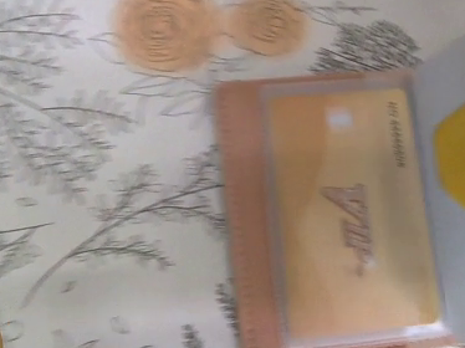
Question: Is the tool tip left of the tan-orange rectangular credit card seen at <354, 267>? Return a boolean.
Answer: True

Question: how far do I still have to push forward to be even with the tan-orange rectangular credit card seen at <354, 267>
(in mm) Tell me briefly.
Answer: Still 65 mm.

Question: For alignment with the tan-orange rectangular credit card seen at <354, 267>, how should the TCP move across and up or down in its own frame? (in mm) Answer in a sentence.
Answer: You'd move 42 mm to the right and 40 mm down.

